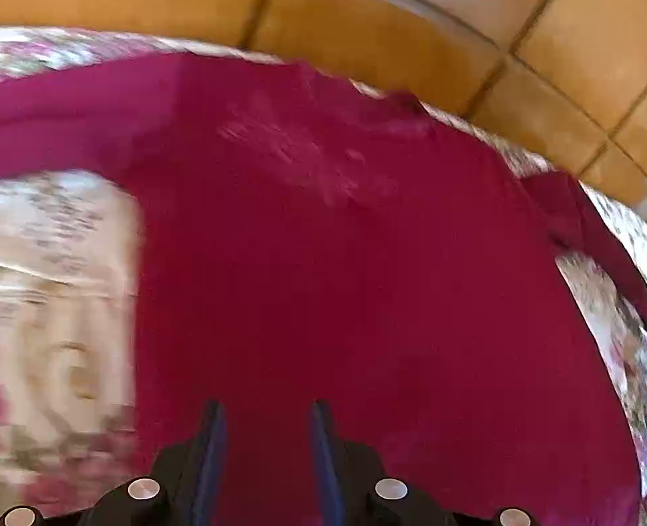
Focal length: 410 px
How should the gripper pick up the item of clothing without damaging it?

It should pinch a fold of the fabric gently and lift slowly to avoid stretching it.

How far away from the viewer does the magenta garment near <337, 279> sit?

About 24.1 centimetres from the camera.

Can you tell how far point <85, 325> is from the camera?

The camera is 16.8 centimetres from point <85, 325>.

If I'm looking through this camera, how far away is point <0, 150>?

About 19.5 centimetres from the camera.

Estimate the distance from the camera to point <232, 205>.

About 24.2 centimetres from the camera.

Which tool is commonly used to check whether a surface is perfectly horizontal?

A spirit level.

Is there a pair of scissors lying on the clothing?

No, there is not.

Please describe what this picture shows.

A dark magenta long-sleeved garment lies spread out on a floral-patterned cloth, with orange-brown tiles behind it and two dark gripper fingers in the foreground.

